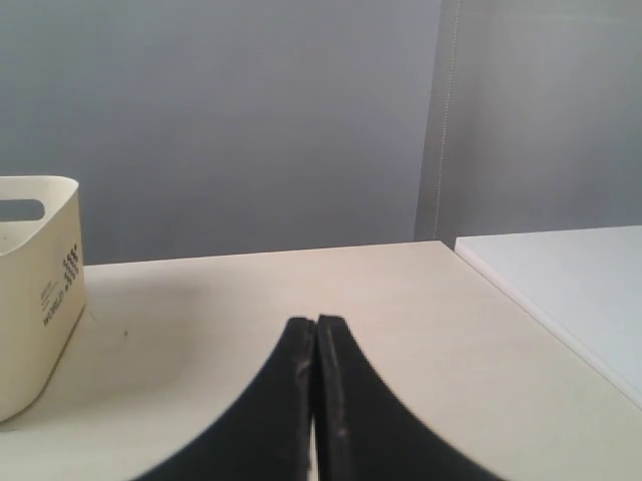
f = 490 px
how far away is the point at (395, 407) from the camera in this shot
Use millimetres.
The depth is 79 mm.
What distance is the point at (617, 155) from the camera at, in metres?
Close to 1.039 m.
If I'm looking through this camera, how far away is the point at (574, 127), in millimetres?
About 1005 mm from the camera.
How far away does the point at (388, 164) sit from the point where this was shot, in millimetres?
Its depth is about 963 mm.
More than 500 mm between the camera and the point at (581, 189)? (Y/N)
Y
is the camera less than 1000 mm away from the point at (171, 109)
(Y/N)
Y
